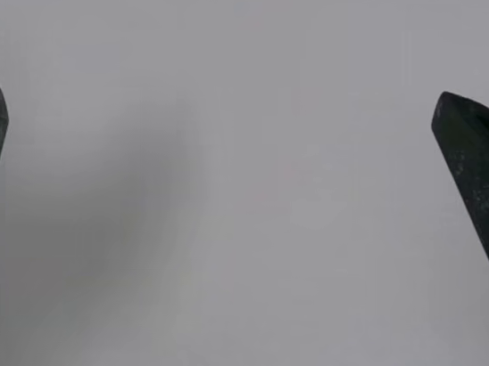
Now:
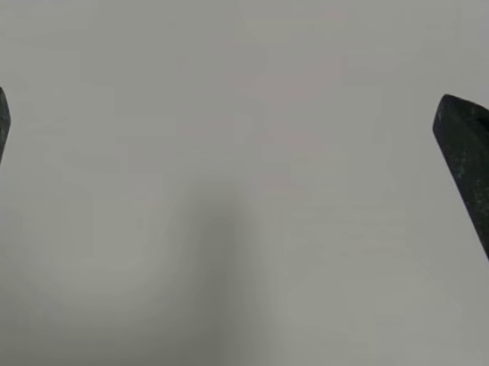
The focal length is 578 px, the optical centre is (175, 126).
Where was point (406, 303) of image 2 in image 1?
out of view
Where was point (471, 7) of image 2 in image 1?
[460, 64]
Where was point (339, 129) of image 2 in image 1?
[319, 195]
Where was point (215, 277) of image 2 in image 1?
[200, 335]
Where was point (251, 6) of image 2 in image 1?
[247, 51]
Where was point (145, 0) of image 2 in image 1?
[144, 37]
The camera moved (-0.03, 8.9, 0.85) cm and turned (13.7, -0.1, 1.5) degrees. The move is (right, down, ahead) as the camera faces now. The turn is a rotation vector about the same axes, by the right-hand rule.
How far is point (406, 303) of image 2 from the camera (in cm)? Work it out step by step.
Match in image 1: out of view, so can't triangulate
Depth ≈ 19.8 cm
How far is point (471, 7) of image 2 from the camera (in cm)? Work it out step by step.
Match in image 1: (460, 64)
Lens distortion: small
Corrected for the turn = (460, 64) rotated by (-13.7, 0.1, -1.5) degrees = (462, 195)
Disparity in y = 195 − 7 = 188 px
Pixels from centre = 195 − 126 = 69 px
Depth = (focal length × move down − pixels from centre × move ahead) ÷ disparity = (578 × 8.9 − 69 × 0.85) ÷ 188 = (5144.2 − 58.65) ÷ 188 = 5085.55 ÷ 188 = 27.1 cm
